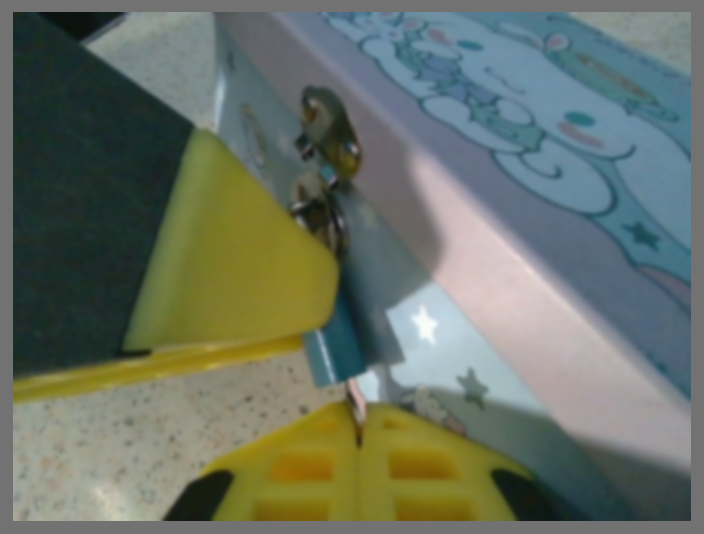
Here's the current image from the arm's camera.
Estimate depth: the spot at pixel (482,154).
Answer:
6.2 cm.
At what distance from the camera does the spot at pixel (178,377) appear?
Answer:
17.1 cm.
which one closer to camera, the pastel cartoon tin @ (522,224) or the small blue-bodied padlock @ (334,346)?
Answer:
The pastel cartoon tin.
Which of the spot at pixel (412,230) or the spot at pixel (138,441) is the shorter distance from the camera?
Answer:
The spot at pixel (412,230).
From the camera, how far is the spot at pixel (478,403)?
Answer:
6.8 cm.
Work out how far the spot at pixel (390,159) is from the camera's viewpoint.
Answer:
6.6 cm.
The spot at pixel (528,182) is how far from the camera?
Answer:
6.0 cm.
